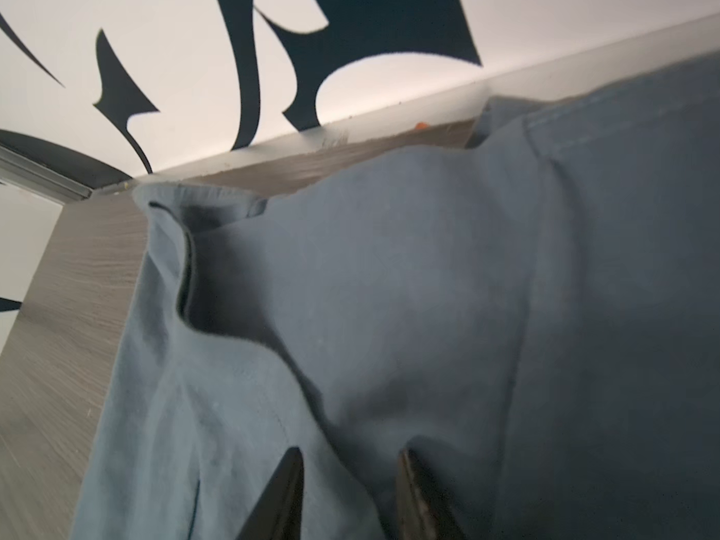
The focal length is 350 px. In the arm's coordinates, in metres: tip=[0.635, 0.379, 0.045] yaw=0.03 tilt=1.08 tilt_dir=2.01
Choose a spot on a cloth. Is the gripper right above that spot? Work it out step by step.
Cloth: pixel (413, 304)
Where the gripper would land: (372, 465)
Gap right in the image ~ 0.019 m
Gap up in the image ~ 0.041 m
Image right, in the arm's axes = (cos(yaw), sin(yaw)) = (cos(0.03), sin(0.03)) = (1.000, 0.030)
Image up, in the arm's axes = (-sin(yaw), cos(yaw)) = (-0.030, 1.000)
Move = gap right * image right + gap up * image up = 0.019 * (1.000, 0.030) + 0.041 * (-0.030, 1.000) = (0.018, 0.042) m
New position = tip + move = (0.635, 0.379) + (0.018, 0.042) = (0.653, 0.421) m
Length of the move = sqrt(0.018**2 + 0.042**2) = 0.046 m
Lined up (within 0.02 m)? 0.046 >= 0.02, so no
